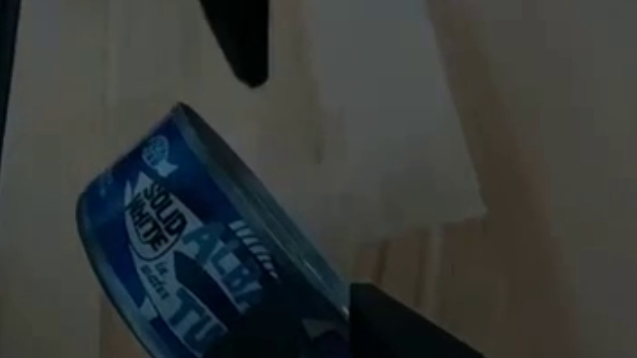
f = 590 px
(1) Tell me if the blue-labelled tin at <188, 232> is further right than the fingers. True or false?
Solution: False.
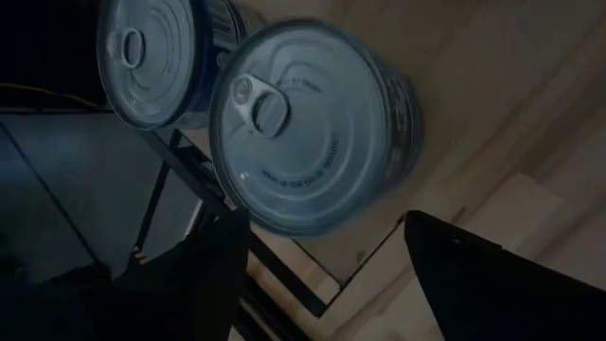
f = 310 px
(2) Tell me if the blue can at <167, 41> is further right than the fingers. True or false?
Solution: False.
